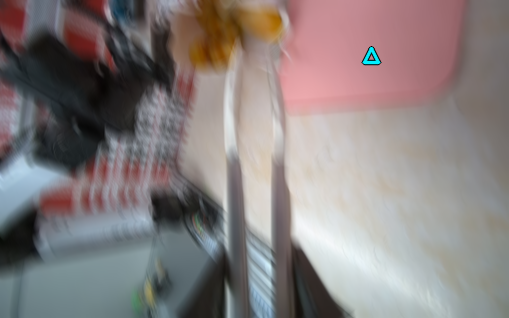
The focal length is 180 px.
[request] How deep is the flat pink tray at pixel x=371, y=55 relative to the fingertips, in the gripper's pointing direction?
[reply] 24.6 cm
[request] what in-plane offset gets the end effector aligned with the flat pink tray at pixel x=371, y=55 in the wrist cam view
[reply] 17.9 cm to the right; 9.4 cm up
